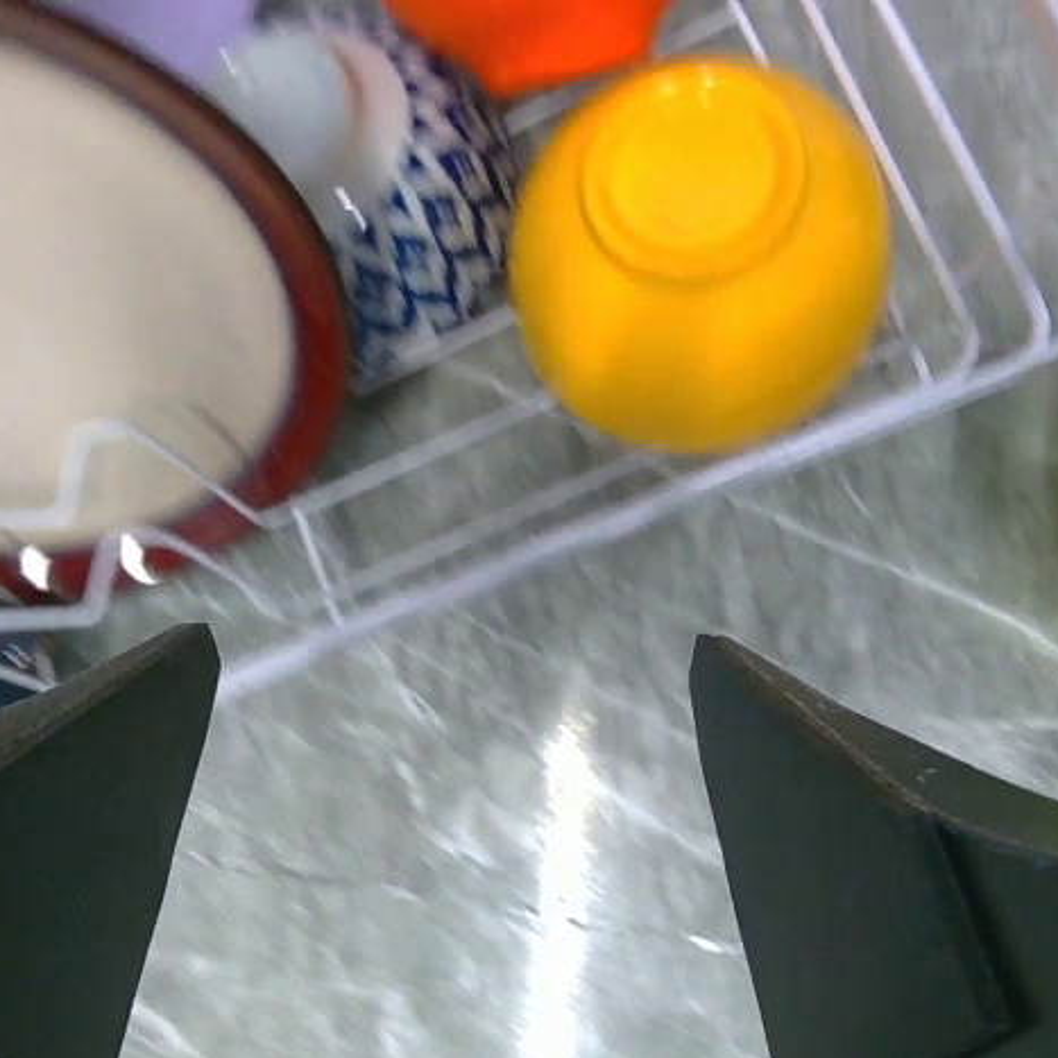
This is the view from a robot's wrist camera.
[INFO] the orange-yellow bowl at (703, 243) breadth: 9.8 cm.
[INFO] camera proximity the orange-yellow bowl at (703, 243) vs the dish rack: The orange-yellow bowl.
